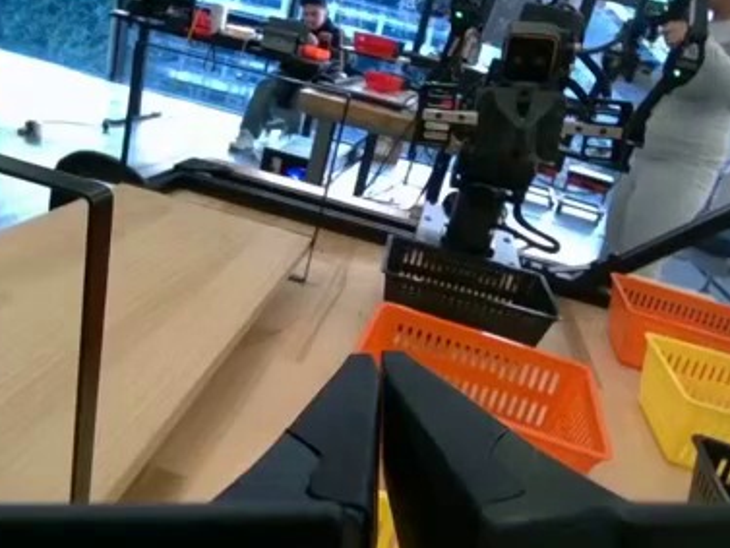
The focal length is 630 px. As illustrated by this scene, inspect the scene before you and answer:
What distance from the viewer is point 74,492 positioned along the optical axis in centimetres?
21.1

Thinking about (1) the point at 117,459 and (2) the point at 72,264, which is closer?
(1) the point at 117,459

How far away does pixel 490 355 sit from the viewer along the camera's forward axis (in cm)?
44.0

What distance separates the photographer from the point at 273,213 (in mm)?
782

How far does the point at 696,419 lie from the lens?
45.6cm

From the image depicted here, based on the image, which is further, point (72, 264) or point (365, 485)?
point (72, 264)

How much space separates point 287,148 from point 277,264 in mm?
2585

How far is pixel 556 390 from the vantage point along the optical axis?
434 mm

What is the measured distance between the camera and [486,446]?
0.235 feet

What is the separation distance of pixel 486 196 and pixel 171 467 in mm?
502

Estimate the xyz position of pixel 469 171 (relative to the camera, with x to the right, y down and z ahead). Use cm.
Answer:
(11.4, -11.4, 70.4)

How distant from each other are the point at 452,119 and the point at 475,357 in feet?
0.790

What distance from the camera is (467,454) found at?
0.070 meters

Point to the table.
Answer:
(370, 113)

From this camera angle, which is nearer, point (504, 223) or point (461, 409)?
point (461, 409)

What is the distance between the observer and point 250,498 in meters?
0.058

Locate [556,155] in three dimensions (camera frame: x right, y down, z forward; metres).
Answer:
(0.167, -0.104, 0.565)

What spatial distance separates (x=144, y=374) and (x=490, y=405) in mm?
243
